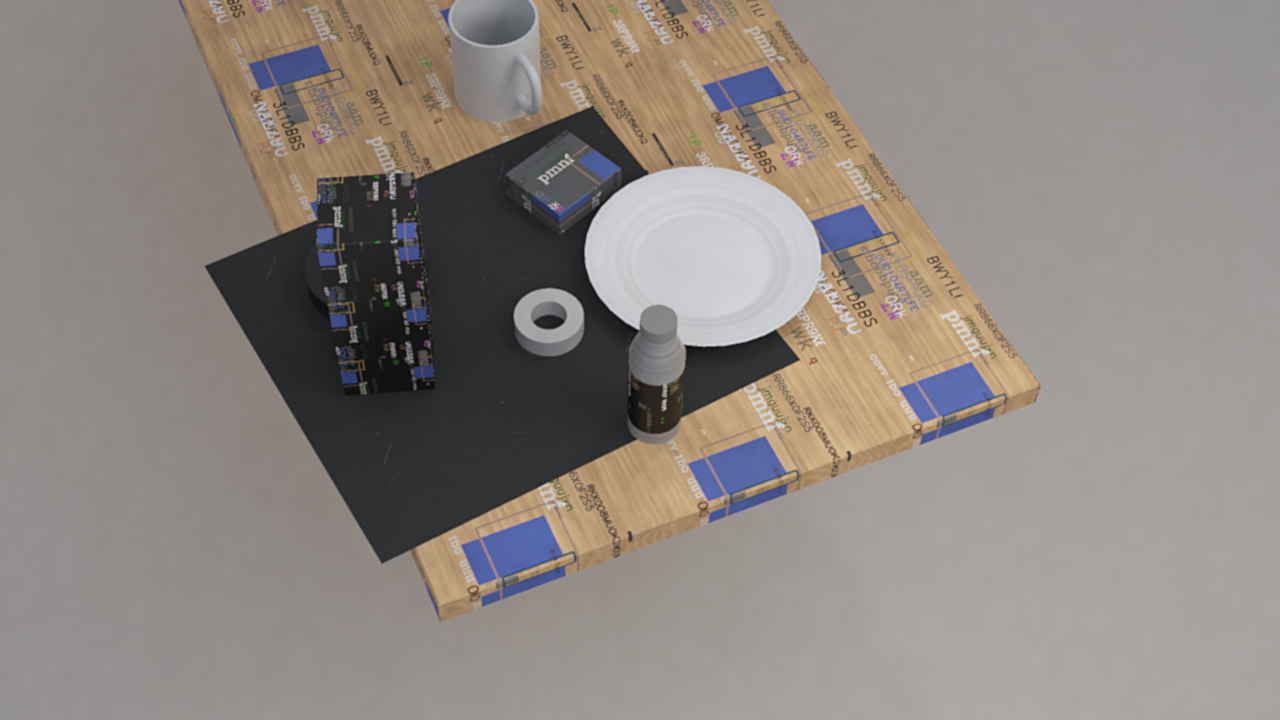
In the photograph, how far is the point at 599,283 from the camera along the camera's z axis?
5.223ft

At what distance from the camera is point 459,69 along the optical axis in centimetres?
170.4

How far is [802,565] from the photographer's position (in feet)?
7.119

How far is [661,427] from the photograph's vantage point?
149.3 centimetres

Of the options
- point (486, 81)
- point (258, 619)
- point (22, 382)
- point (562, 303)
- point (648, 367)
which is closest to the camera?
point (648, 367)

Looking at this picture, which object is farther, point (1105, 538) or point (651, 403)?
point (1105, 538)

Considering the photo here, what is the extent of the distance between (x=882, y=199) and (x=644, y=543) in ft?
1.410

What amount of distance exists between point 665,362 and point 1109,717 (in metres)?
0.910

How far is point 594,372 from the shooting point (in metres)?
1.556

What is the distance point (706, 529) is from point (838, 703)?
0.275 m

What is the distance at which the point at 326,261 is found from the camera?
1.394 metres

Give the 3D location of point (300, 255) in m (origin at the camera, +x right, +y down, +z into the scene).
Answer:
(-0.309, -0.095, 1.630)

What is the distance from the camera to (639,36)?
1.815m

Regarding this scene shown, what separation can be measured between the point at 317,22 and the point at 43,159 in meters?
0.901

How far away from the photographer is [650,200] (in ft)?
5.451

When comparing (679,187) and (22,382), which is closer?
(679,187)

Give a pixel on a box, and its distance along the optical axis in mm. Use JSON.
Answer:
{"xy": [376, 282], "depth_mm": 1420}

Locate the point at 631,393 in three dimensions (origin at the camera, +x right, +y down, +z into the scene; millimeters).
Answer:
(-7, 28, 1474)
